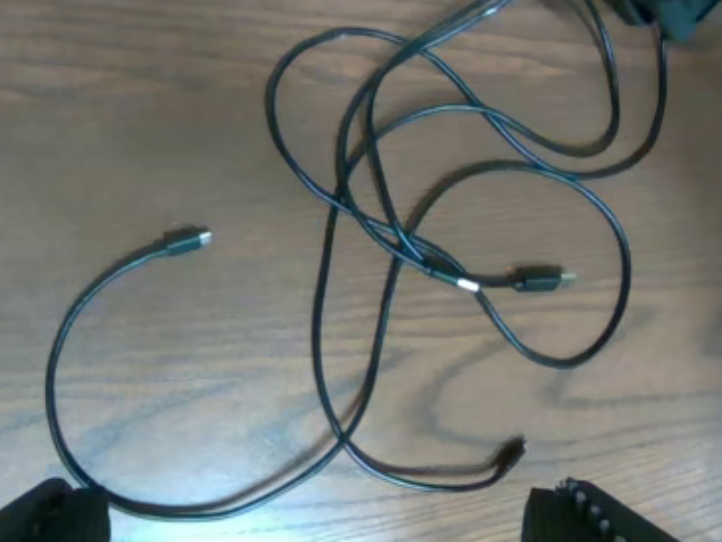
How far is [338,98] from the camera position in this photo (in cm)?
42.6

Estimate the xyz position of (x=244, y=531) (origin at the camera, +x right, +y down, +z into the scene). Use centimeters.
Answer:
(-6.8, 15.1, 36.6)

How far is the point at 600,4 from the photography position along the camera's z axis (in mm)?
505

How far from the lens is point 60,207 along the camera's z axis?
14.21 inches

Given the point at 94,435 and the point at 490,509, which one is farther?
the point at 490,509

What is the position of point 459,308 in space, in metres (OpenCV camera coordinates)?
(0.064, 0.025, 0.430)

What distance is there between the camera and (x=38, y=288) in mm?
351

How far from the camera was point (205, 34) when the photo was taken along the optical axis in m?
0.404

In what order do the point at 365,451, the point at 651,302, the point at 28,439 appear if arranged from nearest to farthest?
the point at 28,439 < the point at 365,451 < the point at 651,302

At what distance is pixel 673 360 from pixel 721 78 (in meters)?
0.232

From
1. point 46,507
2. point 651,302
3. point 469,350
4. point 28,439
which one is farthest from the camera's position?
point 651,302

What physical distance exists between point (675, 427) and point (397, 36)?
0.337m

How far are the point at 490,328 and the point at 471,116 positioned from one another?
14.7 centimetres

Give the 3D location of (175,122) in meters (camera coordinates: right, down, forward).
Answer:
(-0.114, -0.091, 0.389)

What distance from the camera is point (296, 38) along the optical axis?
1.388ft

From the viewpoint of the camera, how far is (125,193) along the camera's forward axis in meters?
0.374

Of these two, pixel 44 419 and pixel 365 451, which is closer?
pixel 44 419

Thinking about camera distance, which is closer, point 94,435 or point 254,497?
point 94,435

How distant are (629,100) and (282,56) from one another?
0.265m

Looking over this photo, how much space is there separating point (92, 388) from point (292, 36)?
253 millimetres

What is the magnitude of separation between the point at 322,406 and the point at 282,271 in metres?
0.086

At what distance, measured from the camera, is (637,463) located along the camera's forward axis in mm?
454

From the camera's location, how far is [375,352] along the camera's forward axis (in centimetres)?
40.5
